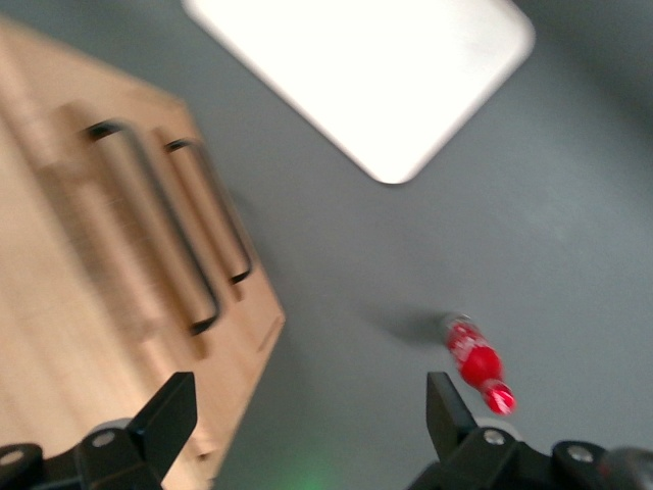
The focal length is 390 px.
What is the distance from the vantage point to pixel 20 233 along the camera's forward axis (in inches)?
9.02

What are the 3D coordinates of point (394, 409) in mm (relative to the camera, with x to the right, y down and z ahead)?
(99, 257, 612)

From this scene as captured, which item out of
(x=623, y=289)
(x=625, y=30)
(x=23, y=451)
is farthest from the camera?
(x=623, y=289)

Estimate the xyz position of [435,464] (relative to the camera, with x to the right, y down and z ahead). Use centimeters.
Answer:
(2.2, 4.7, 8.4)

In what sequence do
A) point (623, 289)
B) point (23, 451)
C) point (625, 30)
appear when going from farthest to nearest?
1. point (623, 289)
2. point (625, 30)
3. point (23, 451)

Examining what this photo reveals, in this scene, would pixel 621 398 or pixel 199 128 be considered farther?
pixel 621 398

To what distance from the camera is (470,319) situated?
0.579 m

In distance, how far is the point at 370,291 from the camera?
58.0 centimetres

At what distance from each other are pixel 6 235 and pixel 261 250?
363 mm

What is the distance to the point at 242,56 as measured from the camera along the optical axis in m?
0.526

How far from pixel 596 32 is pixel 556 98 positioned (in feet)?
0.295

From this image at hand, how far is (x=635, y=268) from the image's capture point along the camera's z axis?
55.0 centimetres

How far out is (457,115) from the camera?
52.7 centimetres

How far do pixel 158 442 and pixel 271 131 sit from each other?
1.581 ft

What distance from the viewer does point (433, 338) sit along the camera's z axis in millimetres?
587

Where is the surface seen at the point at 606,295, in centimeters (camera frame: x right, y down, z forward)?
(39.6, 7.2, 55.9)

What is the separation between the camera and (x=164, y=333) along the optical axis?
0.885 ft

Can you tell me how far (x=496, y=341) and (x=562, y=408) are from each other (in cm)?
15.3

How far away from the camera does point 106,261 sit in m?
0.250

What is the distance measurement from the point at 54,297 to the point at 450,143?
0.477 m

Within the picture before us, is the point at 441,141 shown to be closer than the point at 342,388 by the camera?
Yes

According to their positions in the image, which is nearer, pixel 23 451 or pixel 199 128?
pixel 23 451

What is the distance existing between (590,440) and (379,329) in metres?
0.373
